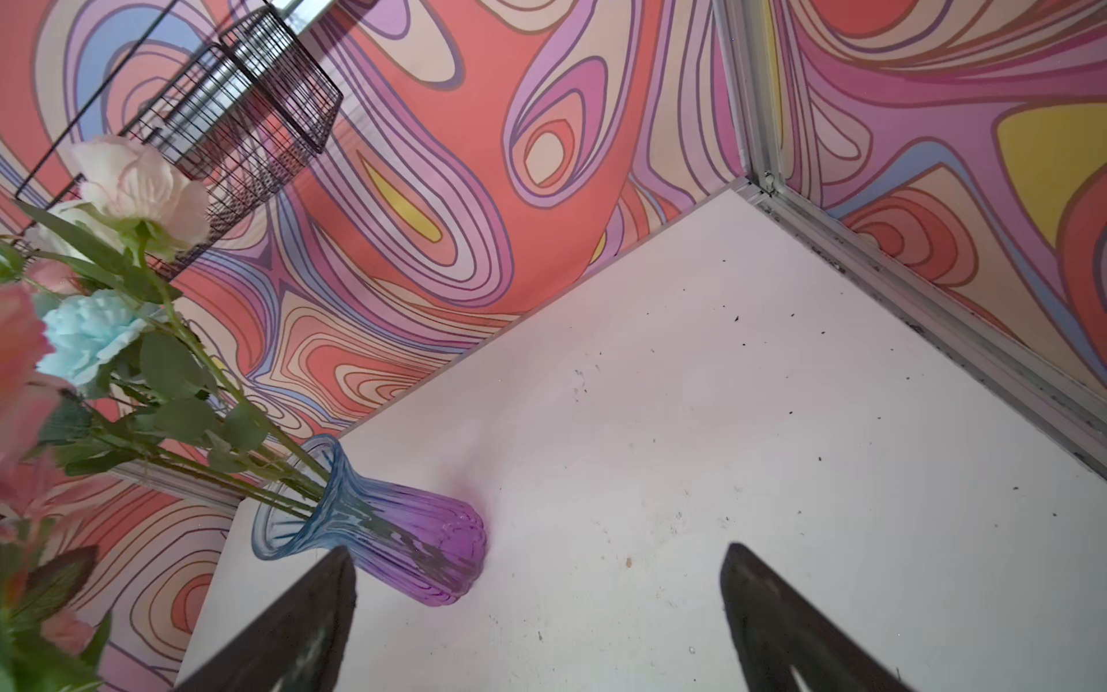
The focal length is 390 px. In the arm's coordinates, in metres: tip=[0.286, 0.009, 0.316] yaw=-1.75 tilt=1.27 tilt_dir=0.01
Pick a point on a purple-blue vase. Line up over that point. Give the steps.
Purple-blue vase: pixel (413, 537)
Going straight down, the gripper lands at: (739, 672)
Gap right in the image ≈ -0.250 m
Gap up in the image ≈ 0.104 m
Image right, in the arm's axes = (cos(yaw), sin(yaw)) = (cos(-1.75), sin(-1.75)) = (-0.178, -0.984)
Image up, in the arm's axes = (-sin(yaw), cos(yaw)) = (0.984, -0.178)
Move = gap right * image right + gap up * image up = -0.250 * (-0.178, -0.984) + 0.104 * (0.984, -0.178) = (0.147, 0.227) m
Target = tip + move = (0.286, 0.009) + (0.147, 0.227) = (0.433, 0.236) m
Length of the move = sqrt(0.147^2 + 0.227^2) = 0.270 m
Lined up already (within 0.02 m)? 0.270 >= 0.02, so no
